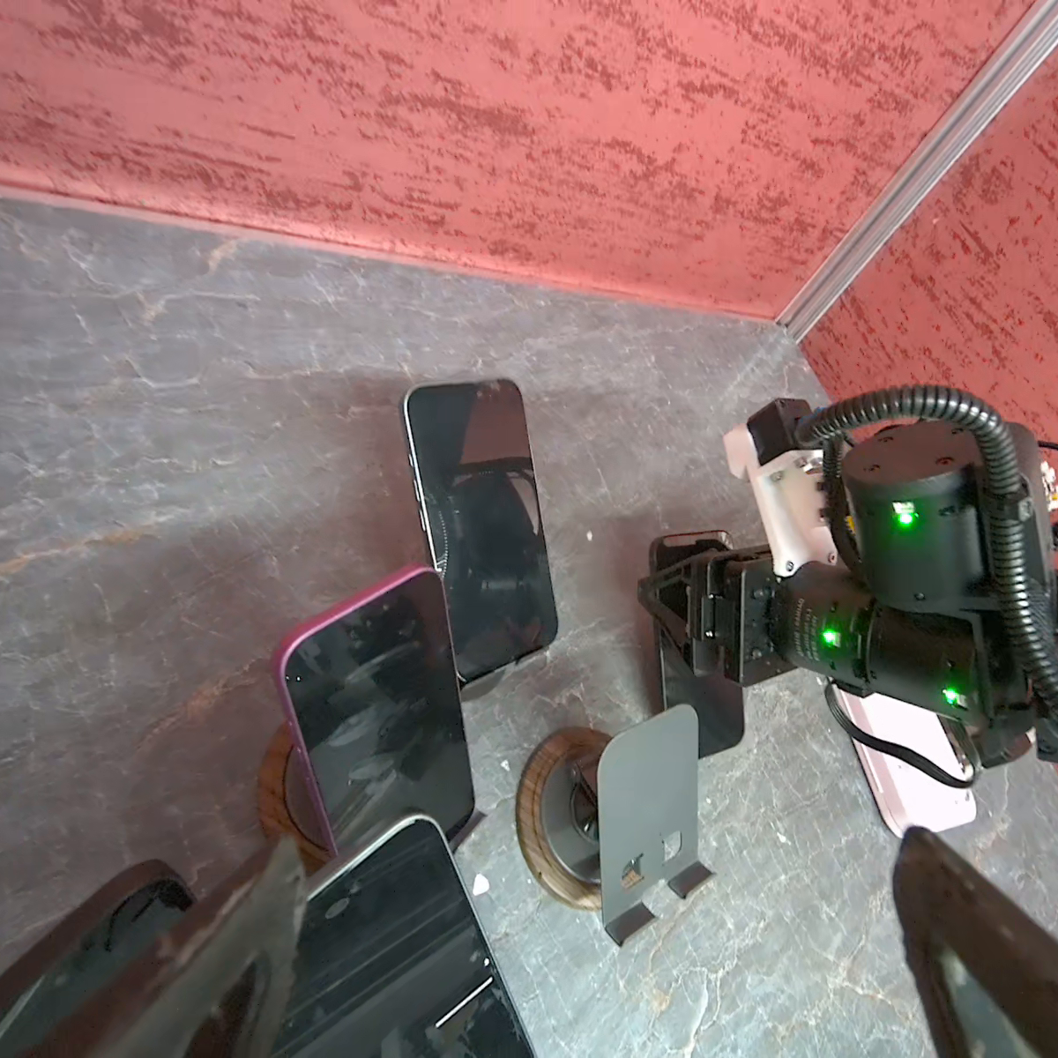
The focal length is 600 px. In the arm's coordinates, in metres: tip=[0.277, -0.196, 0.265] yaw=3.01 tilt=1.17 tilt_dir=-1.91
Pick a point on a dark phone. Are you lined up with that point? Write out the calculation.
Dark phone: at (721, 713)
Going straight down, the gripper lands at: (411, 944)
Offset right in the image: about 0.205 m
Offset up in the image: about 0.134 m
Image right, in the arm's axes = (cos(yaw), sin(yaw)) = (cos(3.01), sin(3.01)) = (-0.991, 0.131)
Image up, in the arm's axes = (-sin(yaw), cos(yaw)) = (-0.131, -0.991)
Move = offset right * image right + offset up * image up = 0.205 * (-0.991, 0.131) + 0.134 * (-0.131, -0.991) = (-0.221, -0.106) m
New position = tip + move = (0.277, -0.196) + (-0.221, -0.106) = (0.056, -0.302) m
Distance to move = sqrt((-0.221)^2 + (-0.106)^2) = 0.245 m
Lined up (within 0.02 m)? 0.245 >= 0.02, so no
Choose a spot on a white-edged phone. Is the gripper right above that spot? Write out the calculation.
White-edged phone: at (400, 942)
Going straight down, the gripper lands at: (411, 944)
Offset right in the image: about -0.003 m
Offset up in the image: about 0.000 m
Image right, in the arm's axes = (cos(yaw), sin(yaw)) = (cos(3.01), sin(3.01)) = (-0.991, 0.131)
Image up, in the arm's axes = (-sin(yaw), cos(yaw)) = (-0.131, -0.991)
Move = offset right * image right + offset up * image up = -0.003 * (-0.991, 0.131) + 0.000 * (-0.131, -0.991) = (0.003, 0.000) m
New position = tip + move = (0.277, -0.196) + (0.003, 0.000) = (0.280, -0.196) m
Distance to move = sqrt(0.003^2 + 0.000^2) = 0.003 m
Lined up (within 0.02 m)? 0.003 < 0.02, so yes
